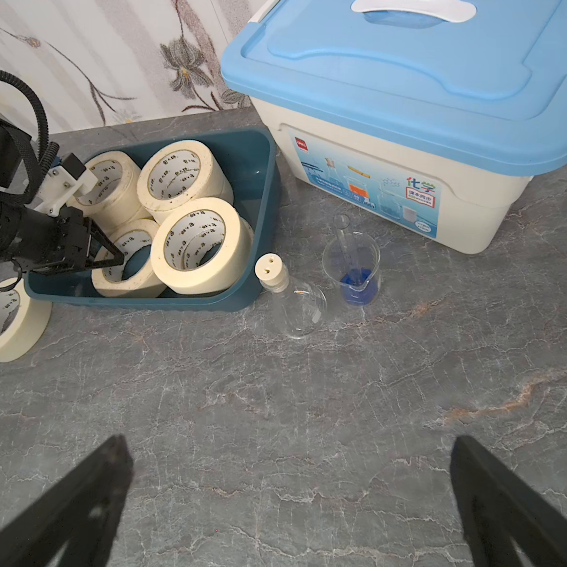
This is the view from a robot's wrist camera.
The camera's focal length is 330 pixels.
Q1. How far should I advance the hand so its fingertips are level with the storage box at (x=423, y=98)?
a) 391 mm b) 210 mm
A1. b) 210 mm

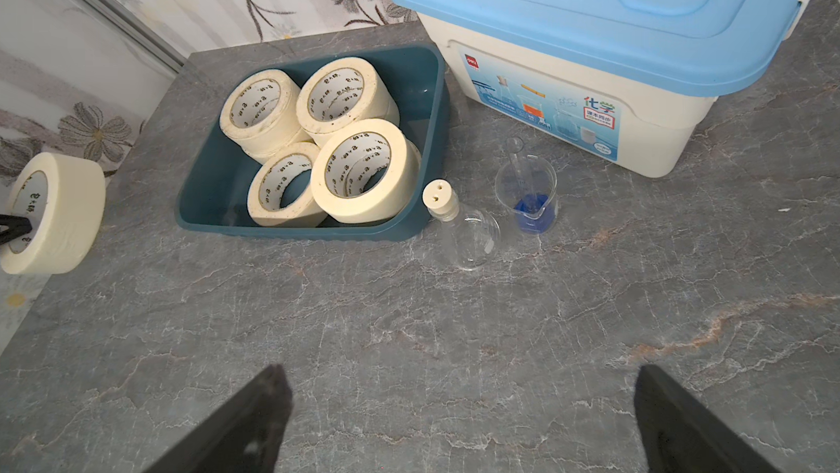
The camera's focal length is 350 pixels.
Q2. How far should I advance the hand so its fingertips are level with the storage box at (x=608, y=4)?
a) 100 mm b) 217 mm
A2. b) 217 mm

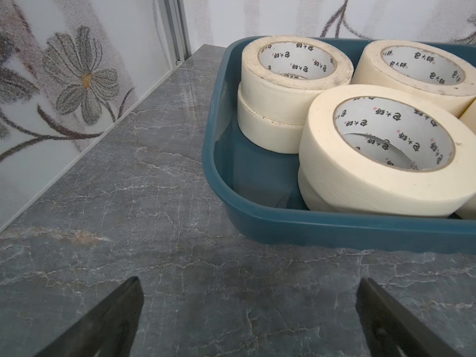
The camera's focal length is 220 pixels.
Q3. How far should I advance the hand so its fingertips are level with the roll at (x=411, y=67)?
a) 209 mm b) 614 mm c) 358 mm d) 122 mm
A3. a) 209 mm

